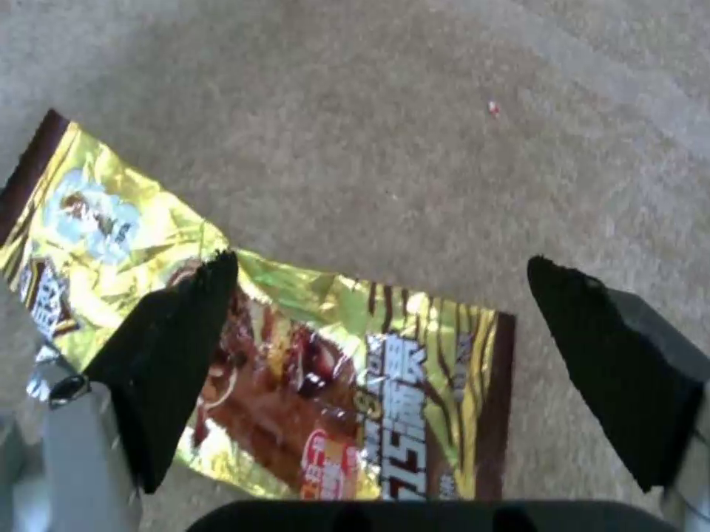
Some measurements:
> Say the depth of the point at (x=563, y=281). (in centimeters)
It's roughly 10 centimeters from the lens.
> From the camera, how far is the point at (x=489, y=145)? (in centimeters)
Maybe 23 centimeters.
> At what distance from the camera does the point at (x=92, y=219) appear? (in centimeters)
Roughly 14 centimeters.
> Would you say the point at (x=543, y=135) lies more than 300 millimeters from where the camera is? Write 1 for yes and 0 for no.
0
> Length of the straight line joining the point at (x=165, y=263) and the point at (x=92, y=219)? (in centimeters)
Around 3 centimeters.
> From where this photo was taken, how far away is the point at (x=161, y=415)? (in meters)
It's 0.08 meters away.
